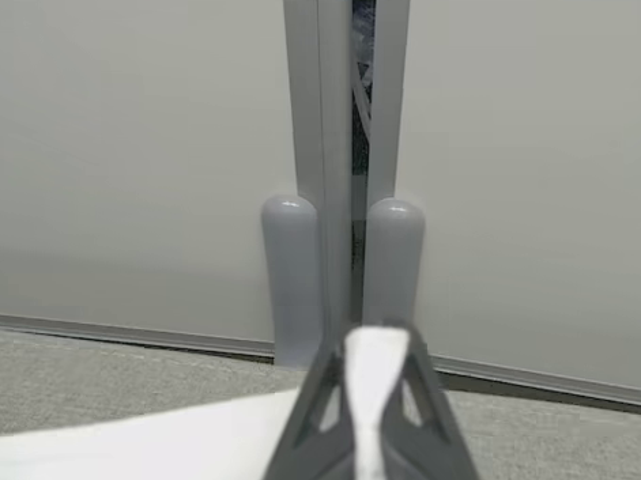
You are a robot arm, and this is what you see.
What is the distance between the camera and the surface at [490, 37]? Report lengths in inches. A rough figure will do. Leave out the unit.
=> 13
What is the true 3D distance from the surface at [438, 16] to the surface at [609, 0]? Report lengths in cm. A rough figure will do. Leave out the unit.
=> 8
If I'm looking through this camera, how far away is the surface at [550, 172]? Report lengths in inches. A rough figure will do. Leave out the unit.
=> 15
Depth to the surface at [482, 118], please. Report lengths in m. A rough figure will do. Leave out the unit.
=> 0.36
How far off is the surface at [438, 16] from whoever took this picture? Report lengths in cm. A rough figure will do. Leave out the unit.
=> 32
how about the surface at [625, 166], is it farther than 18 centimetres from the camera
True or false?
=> true
